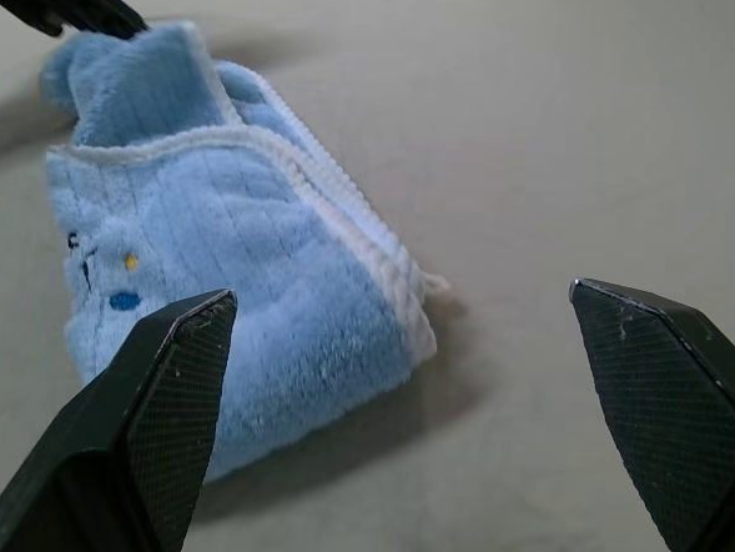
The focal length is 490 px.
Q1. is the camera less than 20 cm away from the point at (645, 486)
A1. yep

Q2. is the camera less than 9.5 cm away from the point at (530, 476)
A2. nope

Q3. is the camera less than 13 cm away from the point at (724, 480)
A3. yep

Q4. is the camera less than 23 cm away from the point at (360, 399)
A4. yep

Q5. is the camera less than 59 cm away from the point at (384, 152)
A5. yep

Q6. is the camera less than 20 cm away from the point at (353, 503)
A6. yep

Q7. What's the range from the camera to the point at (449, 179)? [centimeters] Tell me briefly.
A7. Looks like 22.8 cm.

